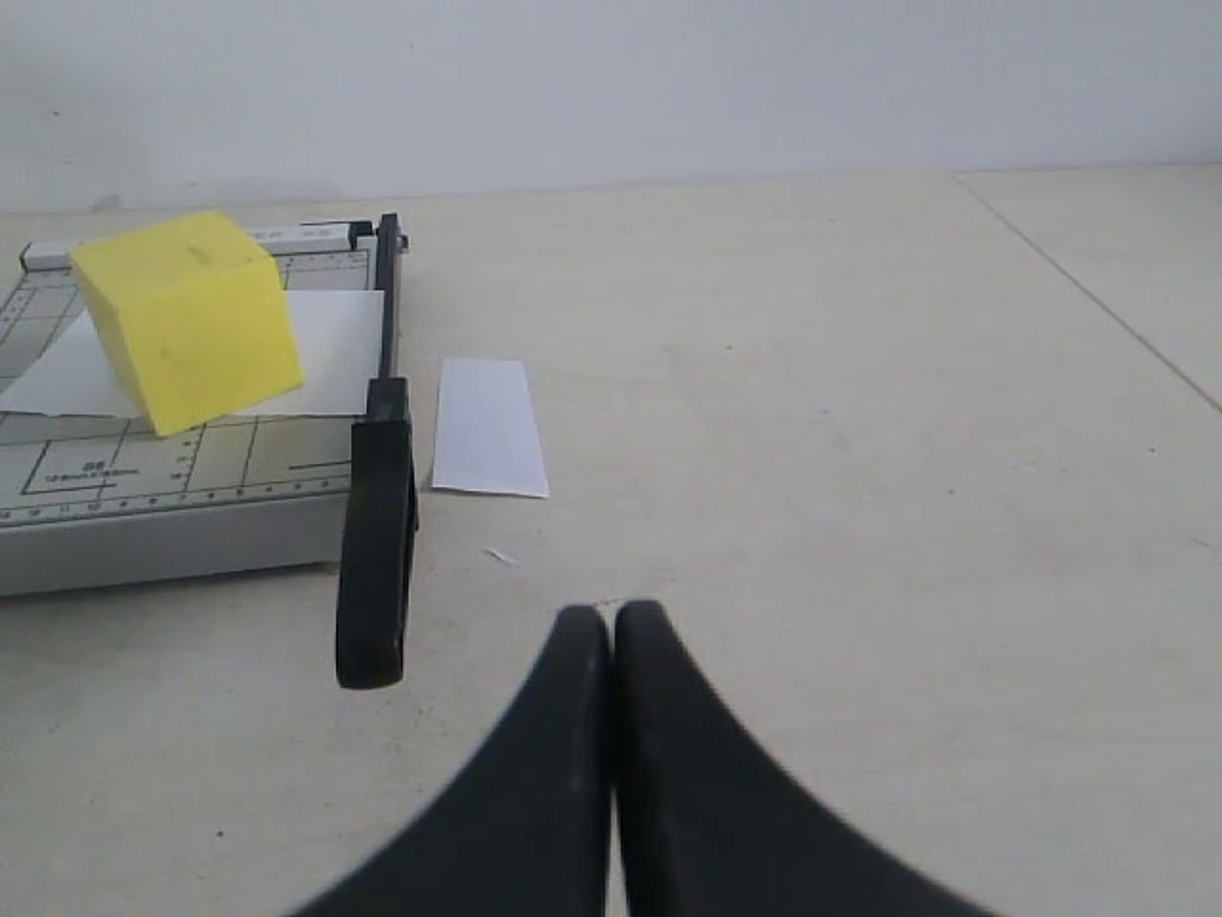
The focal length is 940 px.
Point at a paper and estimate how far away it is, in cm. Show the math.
Position in the image: (489, 453)
Endpoints: (437, 423), (538, 430)
Size in pixels = √((538 − 437)² + (430 − 423)²) = 101 px
True size ≈ 4.8 cm
Depth = focal length × true size ÷ size in pixels = 940 × 4.8 ÷ 101 = 44.7 cm
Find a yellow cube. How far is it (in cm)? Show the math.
Position in the image: (184, 295)
Endpoints: (161, 224), (224, 413)
Size in pixels = √((224 − 161)² + (413 − 224)²) = 199 px
True size ≈ 7.8 cm
Depth = focal length × true size ÷ size in pixels = 940 × 7.8 ÷ 199 = 36.8 cm
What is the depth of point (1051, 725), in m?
0.319
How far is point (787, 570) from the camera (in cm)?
37.3
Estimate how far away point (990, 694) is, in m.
0.328
